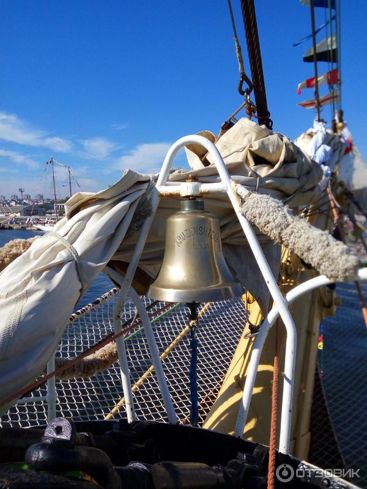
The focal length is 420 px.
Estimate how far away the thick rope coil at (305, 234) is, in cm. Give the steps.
Edge pixels: (242, 197), (355, 276)
Actual size ≈ 43.3 cm
Size in pixels = sqrt((355 - 242)^2 + (276 - 197)^2) = 138 px
Distance = focal length * actual size / size in pixels = 420 * 43.3 / 138 = 131.8 cm
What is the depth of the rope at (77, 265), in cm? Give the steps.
Edge pixels: (52, 230), (84, 292)
Actual size ≈ 25.3 cm
Size in pixels = sqrt((84 - 52)^2 + (292 - 230)^2) = 70 px
Distance = focal length * actual size / size in pixels = 420 * 25.3 / 70 = 151.8 cm
